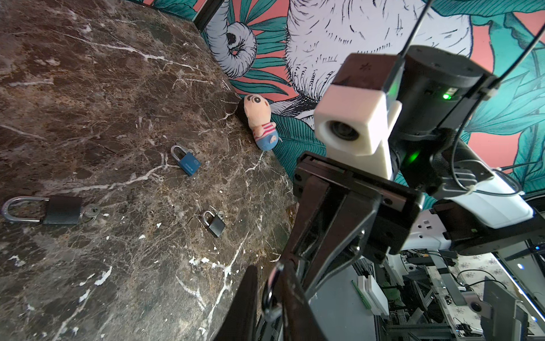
the spot at pixel column 479, row 38 distance from the spot at pixel column 316, row 65 (centimeters):
39.3
real distance the spot at pixel column 233, row 82 to the spot at pixel column 202, row 214 (centimeters):
54.8
sensor-to-spot at pixel column 202, row 214 distance (centimeters):
37.0
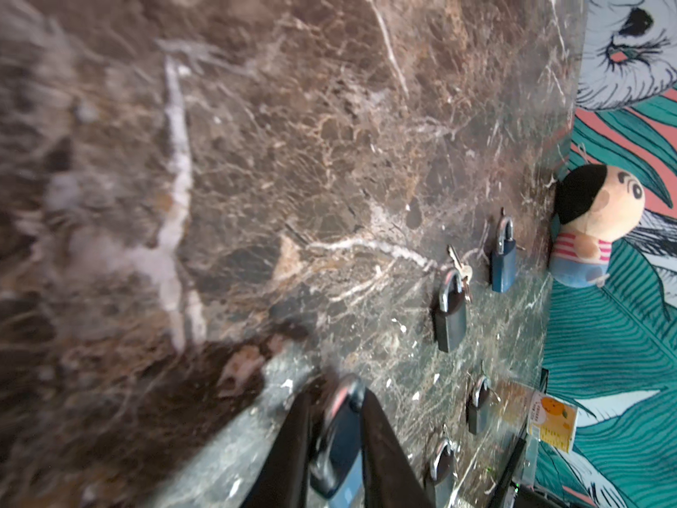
the spot at pixel column 282, row 269 distance from the spot at pixel column 244, row 218 (centimeters):
2.2
real distance the spot at pixel column 638, row 153 to the spot at pixel column 483, row 181 (centimeters):
48.4
sensor-to-spot at pixel column 244, row 218 distance (centimeters):
8.7
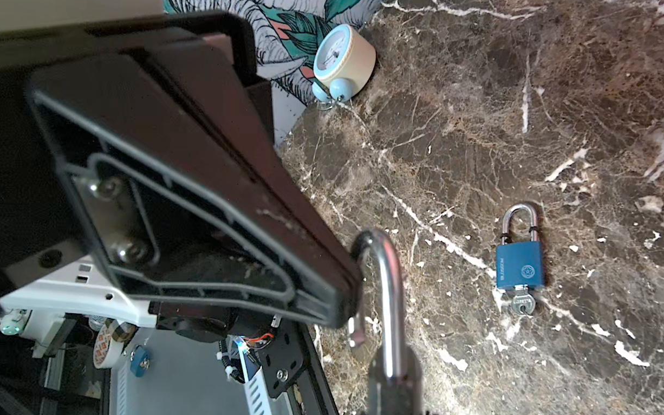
the spot at pixel column 206, row 24 distance from the spot at pixel column 507, row 358 (centimeters):
28.5
real distance the spot at pixel column 597, row 170 to the spot at pixel column 624, row 131 (centimeters):
3.5
sensor-to-spot at pixel column 597, row 170 distance (centimeters):
26.6
